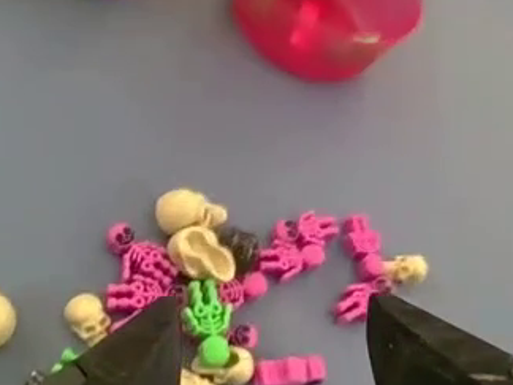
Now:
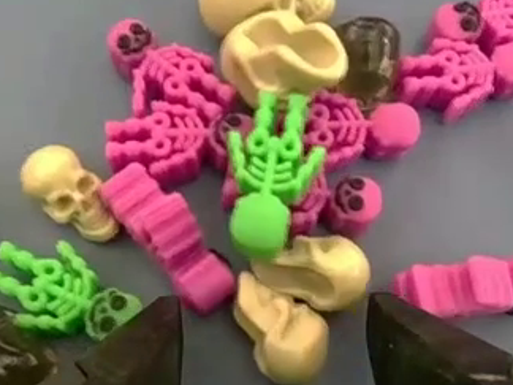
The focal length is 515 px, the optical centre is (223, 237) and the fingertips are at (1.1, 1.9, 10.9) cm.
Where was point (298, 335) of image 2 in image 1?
out of view
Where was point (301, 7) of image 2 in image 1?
[210, 221]
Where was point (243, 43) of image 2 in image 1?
[183, 245]
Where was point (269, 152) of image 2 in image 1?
[208, 314]
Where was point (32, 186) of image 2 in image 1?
[72, 317]
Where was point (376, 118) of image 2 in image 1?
[246, 283]
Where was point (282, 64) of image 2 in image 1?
[204, 267]
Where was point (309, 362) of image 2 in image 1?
out of view
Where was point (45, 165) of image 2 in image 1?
[83, 307]
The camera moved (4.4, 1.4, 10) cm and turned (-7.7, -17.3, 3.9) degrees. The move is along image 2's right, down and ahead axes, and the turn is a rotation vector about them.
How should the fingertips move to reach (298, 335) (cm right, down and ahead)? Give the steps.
In image 1: out of view, so can't triangulate
Depth by eye ≈ 10.0 cm
Right of the camera = (x - centre x) × depth / focal length = (298 - 223) × 10.0 / 515 = 1.5 cm
Down from the camera = (y - centre y) × depth / focal length = (335 - 237) × 10.0 / 515 = 1.9 cm
Offset = (right, down, depth) - fingertips = (1.5, 1.9, 10.0) - (1.1, 1.9, 10.9) = (0.4, 0.0, -0.9) cm
Between the fingers? yes
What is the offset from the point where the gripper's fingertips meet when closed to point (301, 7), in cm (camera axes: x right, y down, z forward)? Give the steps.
In image 1: (210, 221)
Lens distortion: small
With the camera's turn undone = (210, 221) rotated by (7.7, 17.3, -3.9) degrees = (367, 144)
Shift in y = 144 - 7 = 137 px
Pixels from centre = 144 - 237 = -93 px
Depth = (focal length × move down - pixels from centre × move ahead) / shift = (515 × 1.4 - (-93) × 10) / 137 = (721 - (-930)) / 137 = 1651 / 137 = 12.1 cm
Right of the camera = (x - centre x) × depth / focal length = (301 - 223) × 12.1 / 515 = 1.8 cm
Down from the camera = (y - centre y) × depth / focal length = (7 - 237) × 12.1 / 515 = -5.4 cm
Offset = (right, down, depth) - fingertips = (1.8, -5.4, 12.1) - (1.1, 1.9, 10.9) = (0.7, -7.3, 1.2) cm
Between the fingers? no
